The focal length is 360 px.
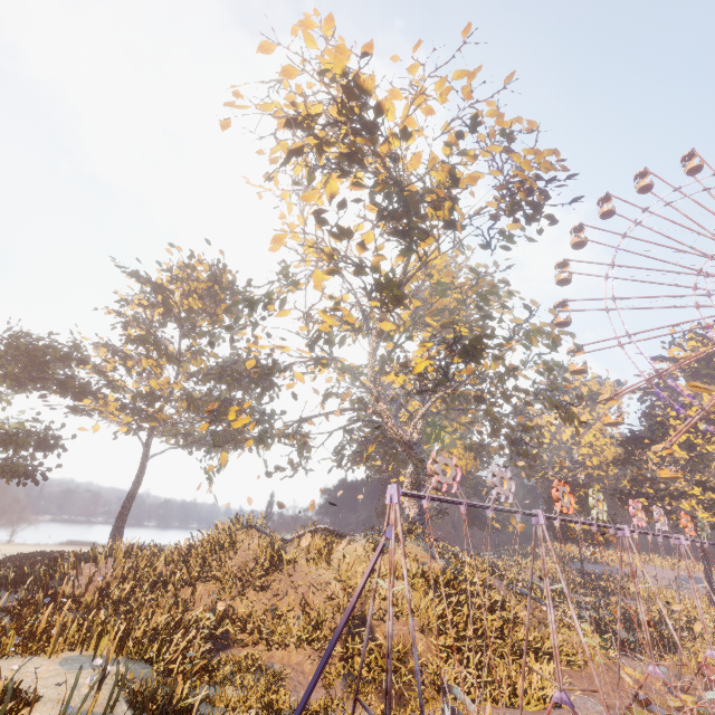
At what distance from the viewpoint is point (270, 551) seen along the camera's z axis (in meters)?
19.9

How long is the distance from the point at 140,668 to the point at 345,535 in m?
14.8

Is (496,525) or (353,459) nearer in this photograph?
(496,525)

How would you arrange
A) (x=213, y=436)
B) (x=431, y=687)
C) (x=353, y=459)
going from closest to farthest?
(x=431, y=687) → (x=213, y=436) → (x=353, y=459)

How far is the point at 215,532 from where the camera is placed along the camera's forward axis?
23375 millimetres

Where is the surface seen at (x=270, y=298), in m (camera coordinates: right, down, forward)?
(-3.86, -2.61, 15.93)

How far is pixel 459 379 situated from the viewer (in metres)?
29.4

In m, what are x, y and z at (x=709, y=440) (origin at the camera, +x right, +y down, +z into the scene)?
(36.85, 8.70, 37.38)

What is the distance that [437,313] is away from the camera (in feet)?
93.1

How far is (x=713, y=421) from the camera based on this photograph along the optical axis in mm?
37656

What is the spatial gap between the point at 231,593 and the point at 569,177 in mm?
27256

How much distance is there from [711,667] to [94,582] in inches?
1140

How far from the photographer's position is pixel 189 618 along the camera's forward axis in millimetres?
15398

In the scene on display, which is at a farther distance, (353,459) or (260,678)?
(353,459)

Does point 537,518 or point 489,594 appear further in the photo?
point 489,594

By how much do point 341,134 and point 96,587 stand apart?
930 inches

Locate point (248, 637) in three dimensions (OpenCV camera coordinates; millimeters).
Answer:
(-4789, 12305, 15719)

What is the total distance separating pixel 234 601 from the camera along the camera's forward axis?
1745 centimetres

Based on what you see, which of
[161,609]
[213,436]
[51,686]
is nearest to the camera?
[51,686]

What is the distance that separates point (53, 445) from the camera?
31672 mm

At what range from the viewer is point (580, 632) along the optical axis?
376 inches

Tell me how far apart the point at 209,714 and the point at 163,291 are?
120 feet

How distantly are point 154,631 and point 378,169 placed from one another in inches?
855
